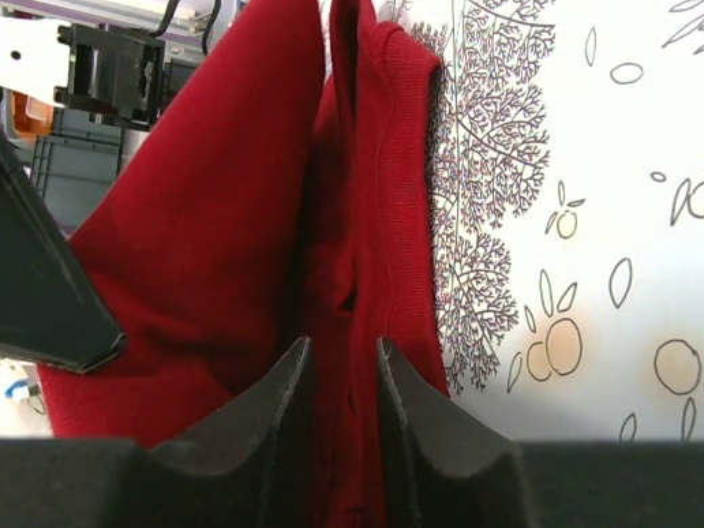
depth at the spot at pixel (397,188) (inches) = 6
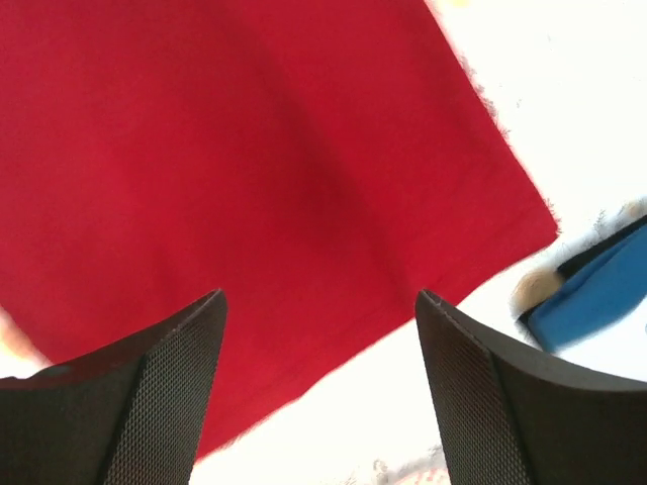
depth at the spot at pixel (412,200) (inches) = 11
